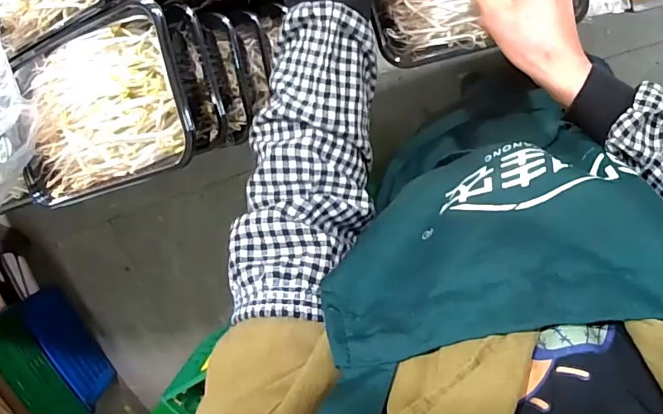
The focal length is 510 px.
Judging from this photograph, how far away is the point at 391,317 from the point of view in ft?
0.855

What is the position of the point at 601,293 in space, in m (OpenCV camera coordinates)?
(0.120, 0.042, 0.207)

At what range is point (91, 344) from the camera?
221.4 centimetres

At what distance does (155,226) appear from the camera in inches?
69.57

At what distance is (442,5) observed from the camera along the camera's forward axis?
406mm

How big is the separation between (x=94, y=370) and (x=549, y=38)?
246.8 centimetres

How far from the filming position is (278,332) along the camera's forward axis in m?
0.294

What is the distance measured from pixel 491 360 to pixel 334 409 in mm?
77

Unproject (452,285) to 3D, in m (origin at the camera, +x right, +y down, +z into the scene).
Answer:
(0.060, 0.041, 0.255)

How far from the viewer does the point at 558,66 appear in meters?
0.312

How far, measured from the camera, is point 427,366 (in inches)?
9.00

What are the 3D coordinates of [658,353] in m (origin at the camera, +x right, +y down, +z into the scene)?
(0.133, 0.067, 0.178)

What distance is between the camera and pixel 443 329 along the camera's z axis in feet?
0.760

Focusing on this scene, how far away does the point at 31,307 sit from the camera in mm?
2253
